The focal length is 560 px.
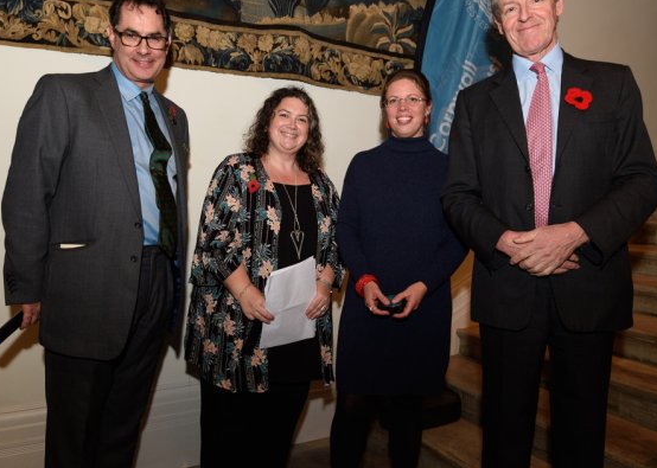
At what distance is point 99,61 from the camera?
2.26m

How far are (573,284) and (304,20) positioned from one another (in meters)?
1.81

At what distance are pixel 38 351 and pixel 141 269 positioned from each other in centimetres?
87

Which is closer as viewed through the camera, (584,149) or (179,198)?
(584,149)

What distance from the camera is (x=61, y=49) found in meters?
2.15

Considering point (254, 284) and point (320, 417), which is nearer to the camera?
point (254, 284)

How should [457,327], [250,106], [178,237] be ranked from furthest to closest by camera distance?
[457,327]
[250,106]
[178,237]

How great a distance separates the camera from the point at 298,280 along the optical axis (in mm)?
1910

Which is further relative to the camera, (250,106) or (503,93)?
(250,106)

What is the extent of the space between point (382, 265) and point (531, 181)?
1.85 ft

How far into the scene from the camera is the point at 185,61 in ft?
7.90

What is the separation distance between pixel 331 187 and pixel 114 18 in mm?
945

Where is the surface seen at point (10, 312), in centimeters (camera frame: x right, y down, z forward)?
(-127, 31, 220)

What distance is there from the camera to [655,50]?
435 cm

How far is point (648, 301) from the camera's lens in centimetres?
297

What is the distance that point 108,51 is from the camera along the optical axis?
225 centimetres

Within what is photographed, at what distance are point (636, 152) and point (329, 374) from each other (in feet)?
4.01

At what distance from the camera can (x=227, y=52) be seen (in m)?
2.49

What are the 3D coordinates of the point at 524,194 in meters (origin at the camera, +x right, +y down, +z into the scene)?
(0.53, -0.11, 1.54)

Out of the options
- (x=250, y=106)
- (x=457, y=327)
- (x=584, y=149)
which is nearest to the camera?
(x=584, y=149)

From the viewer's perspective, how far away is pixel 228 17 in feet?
8.09

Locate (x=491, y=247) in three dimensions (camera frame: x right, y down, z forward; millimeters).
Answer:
(437, 34, 1522)

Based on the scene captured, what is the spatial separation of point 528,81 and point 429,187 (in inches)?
18.2
